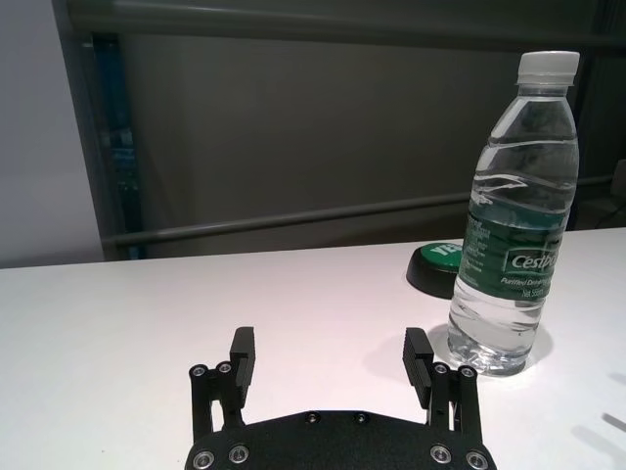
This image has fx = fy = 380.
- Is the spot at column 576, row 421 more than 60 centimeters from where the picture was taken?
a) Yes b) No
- b)
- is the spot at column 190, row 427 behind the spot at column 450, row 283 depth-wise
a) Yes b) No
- b)
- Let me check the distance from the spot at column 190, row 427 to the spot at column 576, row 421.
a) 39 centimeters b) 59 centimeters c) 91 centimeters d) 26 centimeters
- d)
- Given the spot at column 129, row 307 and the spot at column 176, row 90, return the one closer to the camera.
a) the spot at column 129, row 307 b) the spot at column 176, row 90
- a)
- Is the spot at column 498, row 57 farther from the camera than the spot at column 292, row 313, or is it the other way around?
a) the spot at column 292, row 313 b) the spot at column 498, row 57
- b)
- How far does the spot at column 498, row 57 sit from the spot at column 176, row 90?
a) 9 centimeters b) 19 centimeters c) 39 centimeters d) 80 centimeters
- d)
